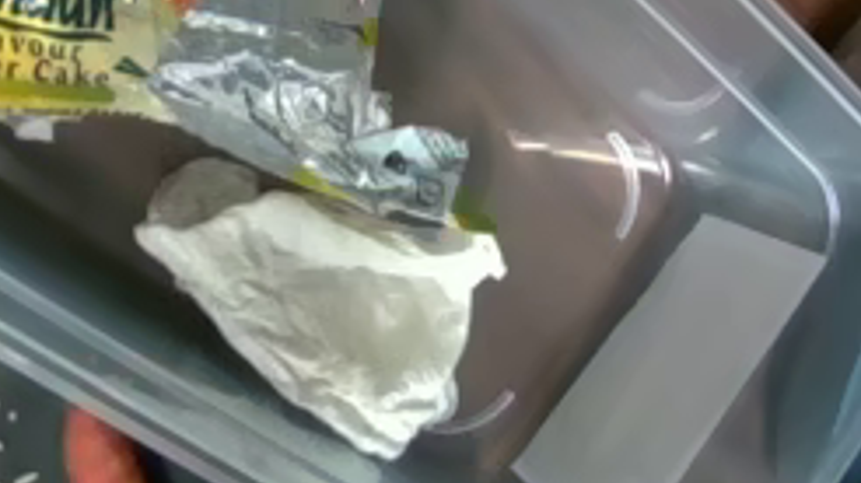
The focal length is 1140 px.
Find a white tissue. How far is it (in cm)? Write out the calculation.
Location: (334, 288)
Endpoints: (136, 232), (460, 356)
Apparent span = √((460 - 136)² + (356 - 232)²) = 347 px
True span ≈ 8.2 cm
Distance = focal length × true span / apparent span = 1140 × 8.2 / 347 = 26.9 cm
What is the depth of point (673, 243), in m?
0.327
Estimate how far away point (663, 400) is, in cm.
29.5
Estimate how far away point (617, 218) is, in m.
0.331
